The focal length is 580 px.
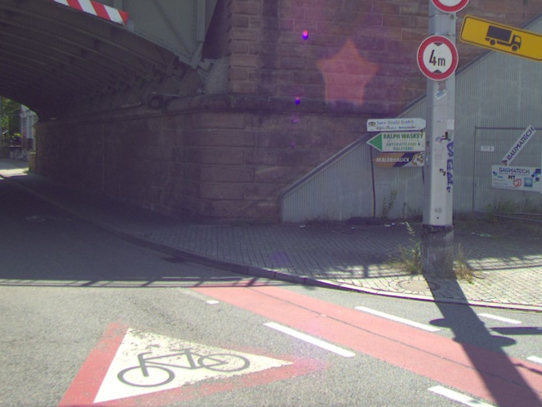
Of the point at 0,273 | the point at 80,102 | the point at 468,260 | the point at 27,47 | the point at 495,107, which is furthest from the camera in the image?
the point at 80,102

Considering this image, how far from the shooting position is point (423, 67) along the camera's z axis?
7.75 meters

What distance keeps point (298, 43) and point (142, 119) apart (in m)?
5.61

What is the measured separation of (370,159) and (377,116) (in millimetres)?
975

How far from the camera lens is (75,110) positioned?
967 inches

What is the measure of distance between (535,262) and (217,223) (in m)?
6.23

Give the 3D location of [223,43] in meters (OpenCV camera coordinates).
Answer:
(-1.06, -3.46, 12.94)

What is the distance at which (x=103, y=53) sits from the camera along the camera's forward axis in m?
15.0

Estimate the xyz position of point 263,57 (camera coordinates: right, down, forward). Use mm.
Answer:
(-148, -2973, 12169)

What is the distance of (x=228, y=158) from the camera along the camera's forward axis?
40.0 feet

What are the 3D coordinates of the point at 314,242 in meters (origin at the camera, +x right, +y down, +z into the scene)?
(0.77, 0.64, 10.22)

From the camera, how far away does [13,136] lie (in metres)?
61.3

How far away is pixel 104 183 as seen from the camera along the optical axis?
19.7m

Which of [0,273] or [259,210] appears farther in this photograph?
[259,210]

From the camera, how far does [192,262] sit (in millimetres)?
9206

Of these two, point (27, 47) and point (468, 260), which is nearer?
point (468, 260)

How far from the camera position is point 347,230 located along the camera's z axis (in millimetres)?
11359

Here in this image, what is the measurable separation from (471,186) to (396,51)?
3.41 m

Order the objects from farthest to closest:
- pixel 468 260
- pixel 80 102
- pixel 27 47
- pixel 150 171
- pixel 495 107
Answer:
pixel 80 102, pixel 27 47, pixel 150 171, pixel 495 107, pixel 468 260

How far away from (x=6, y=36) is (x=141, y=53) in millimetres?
6128

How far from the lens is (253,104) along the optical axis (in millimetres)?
12036

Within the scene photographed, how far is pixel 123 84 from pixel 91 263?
10.4 m

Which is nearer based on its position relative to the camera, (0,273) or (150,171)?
(0,273)
